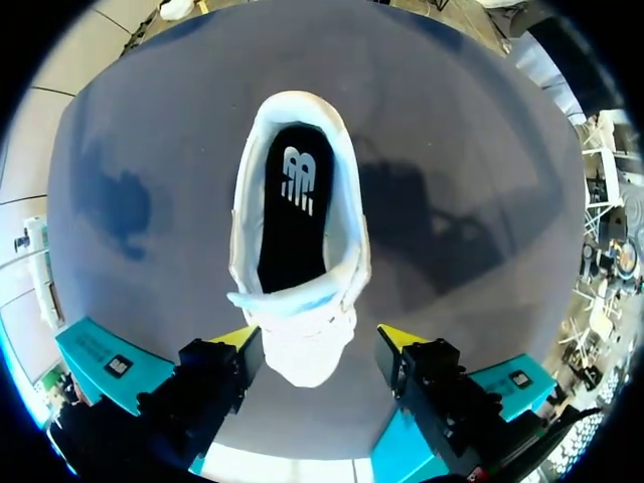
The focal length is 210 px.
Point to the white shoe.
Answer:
(300, 324)

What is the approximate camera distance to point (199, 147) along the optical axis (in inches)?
8.23

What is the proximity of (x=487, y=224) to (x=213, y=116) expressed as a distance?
1.265 ft

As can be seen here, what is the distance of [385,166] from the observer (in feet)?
0.707

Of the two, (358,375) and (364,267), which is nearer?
(364,267)

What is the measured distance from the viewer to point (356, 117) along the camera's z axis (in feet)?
0.672

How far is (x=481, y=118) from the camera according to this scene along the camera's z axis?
19.8 cm

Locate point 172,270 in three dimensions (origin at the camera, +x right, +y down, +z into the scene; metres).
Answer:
(-0.201, 0.032, 0.238)

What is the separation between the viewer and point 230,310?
0.248 meters

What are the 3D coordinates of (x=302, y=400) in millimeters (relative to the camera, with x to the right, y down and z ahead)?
(-30, 252, 279)

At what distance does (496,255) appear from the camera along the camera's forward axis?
23.5 cm

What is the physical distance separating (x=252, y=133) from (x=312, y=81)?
14.2 centimetres

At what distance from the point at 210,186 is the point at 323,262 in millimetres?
158

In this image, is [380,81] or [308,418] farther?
[308,418]

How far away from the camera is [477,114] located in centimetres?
19.7

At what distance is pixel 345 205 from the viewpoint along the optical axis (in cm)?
14.7

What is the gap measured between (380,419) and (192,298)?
390 millimetres

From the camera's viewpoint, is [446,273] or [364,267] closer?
[364,267]
